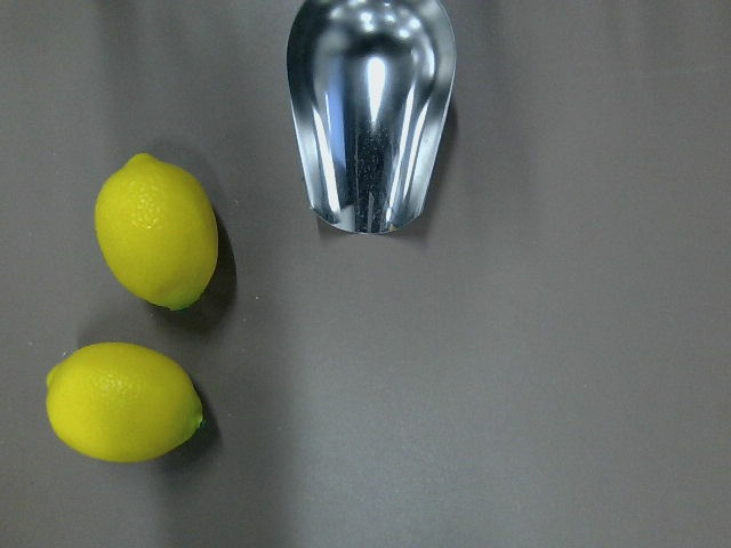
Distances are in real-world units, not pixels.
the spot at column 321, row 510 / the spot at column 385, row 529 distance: 4.5 cm.
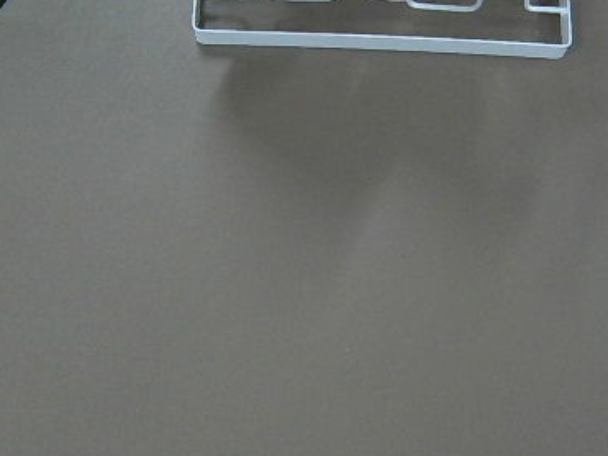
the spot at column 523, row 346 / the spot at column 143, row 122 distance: 24.9 cm.
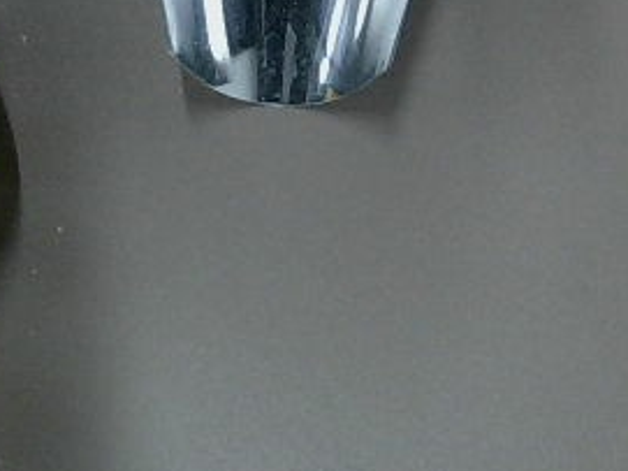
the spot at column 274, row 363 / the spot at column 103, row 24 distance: 12.7 cm.
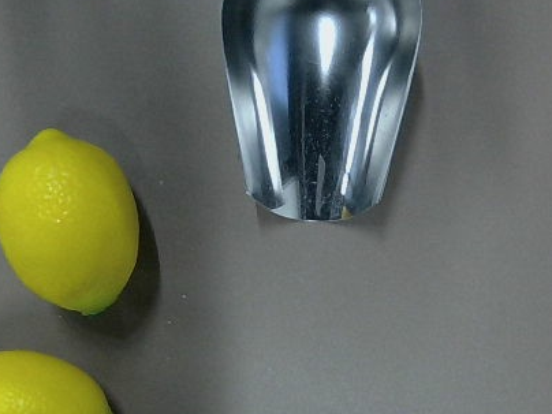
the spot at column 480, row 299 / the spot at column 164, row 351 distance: 17.9 cm.
